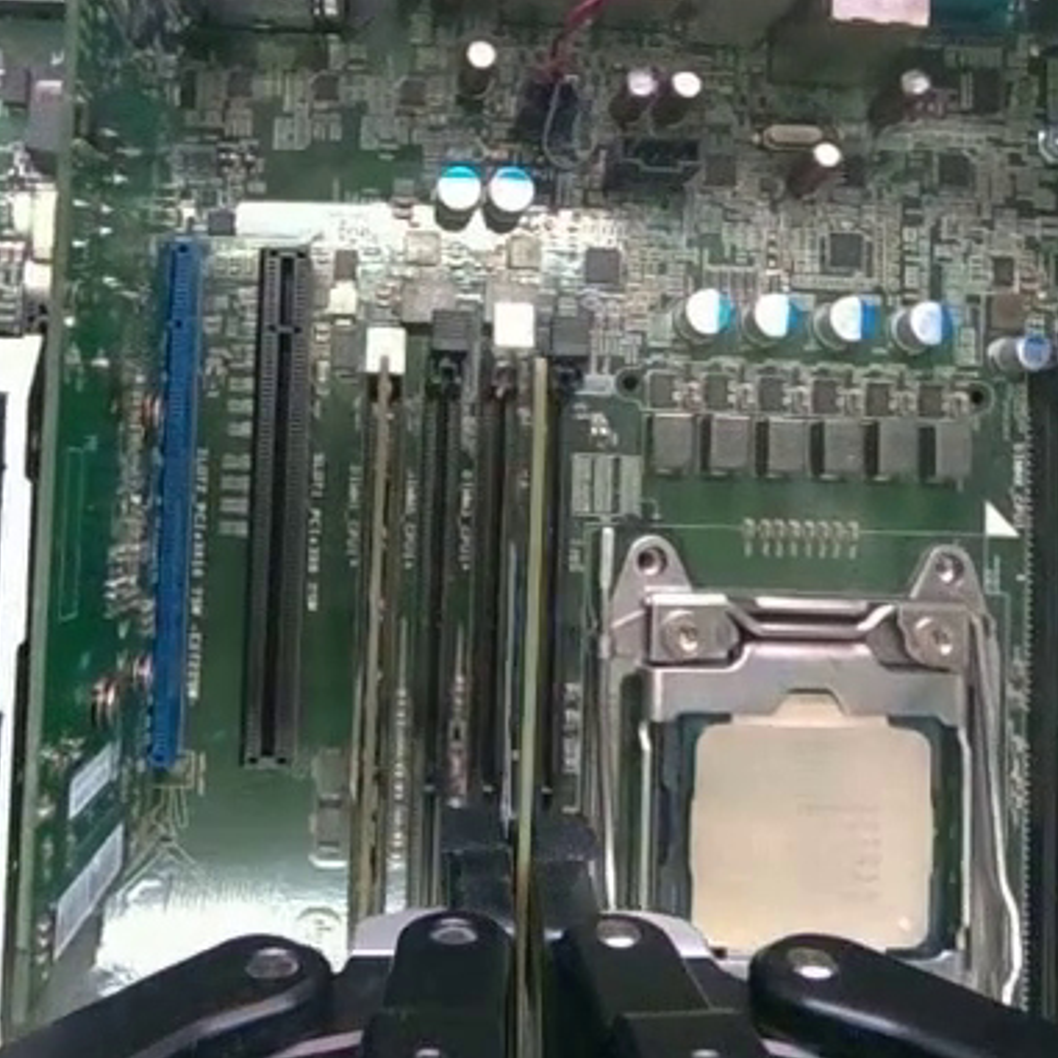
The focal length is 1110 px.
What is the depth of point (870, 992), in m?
0.10
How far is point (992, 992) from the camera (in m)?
0.20
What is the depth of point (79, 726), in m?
0.14
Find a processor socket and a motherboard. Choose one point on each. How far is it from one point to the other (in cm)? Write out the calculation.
Processor socket: pixel (817, 823), depth ≈ 19.2 cm
Motherboard: pixel (390, 109), depth ≈ 20.3 cm
Difference across the image ≈ 14.8 cm
Depth difference = 20.3 - 19.2 = 1.1 cm
Total distance = √(difference across the image² + depth difference²) = √(14.8² + 1.1²) = 14.8 cm
